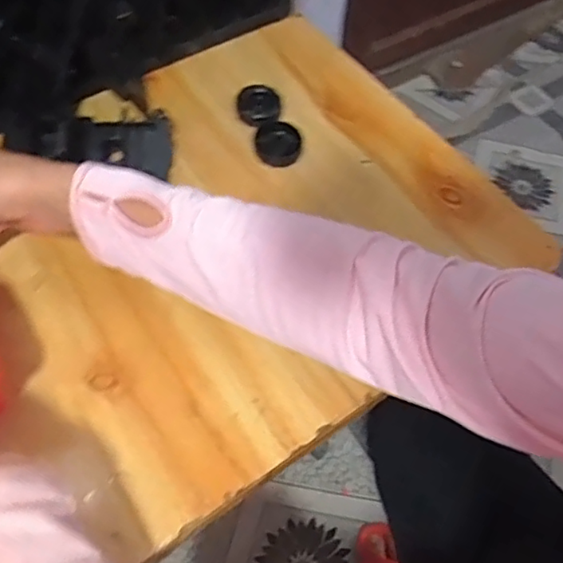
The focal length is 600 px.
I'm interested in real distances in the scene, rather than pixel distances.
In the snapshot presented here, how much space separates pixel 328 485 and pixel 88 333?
618 mm

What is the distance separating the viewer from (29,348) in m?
0.449

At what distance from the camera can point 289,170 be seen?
21.67 inches

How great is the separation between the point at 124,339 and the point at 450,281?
0.256 meters

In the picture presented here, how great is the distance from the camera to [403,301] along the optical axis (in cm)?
32.1

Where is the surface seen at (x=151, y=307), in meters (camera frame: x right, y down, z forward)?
(-0.102, 0.020, 0.473)

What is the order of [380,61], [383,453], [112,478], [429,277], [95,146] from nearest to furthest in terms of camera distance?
[429,277] → [112,478] → [95,146] → [383,453] → [380,61]

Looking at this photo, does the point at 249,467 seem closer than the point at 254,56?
Yes

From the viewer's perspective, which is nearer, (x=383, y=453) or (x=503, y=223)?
(x=503, y=223)

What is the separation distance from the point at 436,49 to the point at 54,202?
133.2 centimetres

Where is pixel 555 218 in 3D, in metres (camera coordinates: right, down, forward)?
(0.582, -0.133, 1.279)

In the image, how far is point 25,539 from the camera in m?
0.276

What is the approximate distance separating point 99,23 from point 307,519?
0.750 metres

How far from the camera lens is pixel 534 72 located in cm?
147.2

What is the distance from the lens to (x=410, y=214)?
537 mm

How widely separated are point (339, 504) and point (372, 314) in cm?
70.4

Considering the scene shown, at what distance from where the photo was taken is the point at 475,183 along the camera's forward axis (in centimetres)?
55.5

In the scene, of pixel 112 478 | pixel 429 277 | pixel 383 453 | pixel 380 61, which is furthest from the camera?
pixel 380 61

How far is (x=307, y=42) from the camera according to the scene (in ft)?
2.126

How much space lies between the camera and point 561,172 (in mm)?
1330

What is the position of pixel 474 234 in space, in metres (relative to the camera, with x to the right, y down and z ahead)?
(0.170, -0.042, 0.530)

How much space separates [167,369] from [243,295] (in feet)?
0.405

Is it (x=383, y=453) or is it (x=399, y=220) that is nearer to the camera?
(x=399, y=220)
